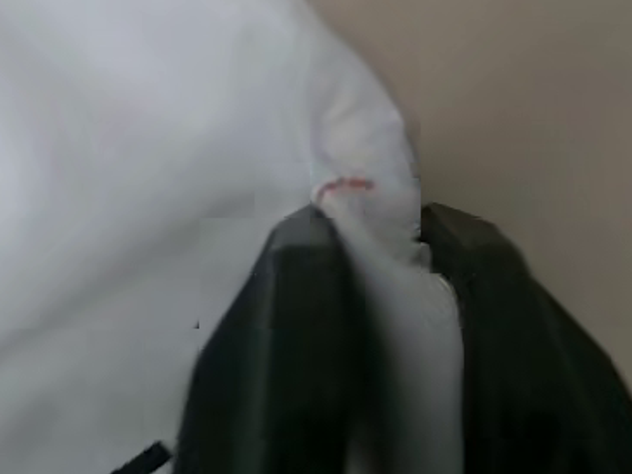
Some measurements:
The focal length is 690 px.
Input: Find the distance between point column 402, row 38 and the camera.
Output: 9.4 centimetres
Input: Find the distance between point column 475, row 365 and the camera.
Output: 6.7 centimetres
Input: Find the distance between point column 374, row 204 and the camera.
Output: 8.7 centimetres
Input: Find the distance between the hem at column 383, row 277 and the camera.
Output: 7.6 centimetres
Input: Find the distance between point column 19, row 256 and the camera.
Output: 9.1 centimetres
